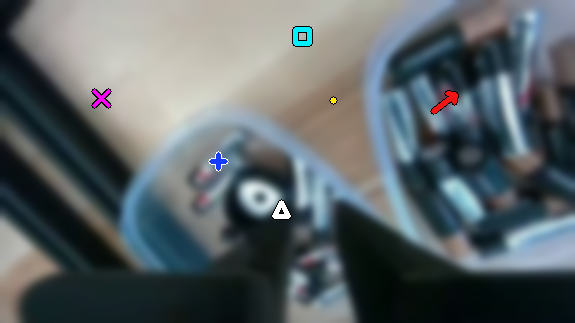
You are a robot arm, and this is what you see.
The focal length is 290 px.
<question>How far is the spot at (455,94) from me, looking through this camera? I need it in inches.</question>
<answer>5.4</answer>
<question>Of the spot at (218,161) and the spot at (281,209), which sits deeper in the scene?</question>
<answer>spot at (218,161)</answer>
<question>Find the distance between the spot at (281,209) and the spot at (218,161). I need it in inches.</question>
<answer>3.5</answer>
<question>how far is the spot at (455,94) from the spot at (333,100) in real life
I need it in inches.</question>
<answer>2.4</answer>
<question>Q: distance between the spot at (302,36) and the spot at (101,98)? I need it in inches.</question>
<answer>5.3</answer>
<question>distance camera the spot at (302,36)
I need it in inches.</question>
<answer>6.2</answer>
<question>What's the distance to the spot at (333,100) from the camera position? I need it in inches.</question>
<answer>6.5</answer>
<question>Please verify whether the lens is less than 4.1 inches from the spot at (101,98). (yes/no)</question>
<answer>No.</answer>
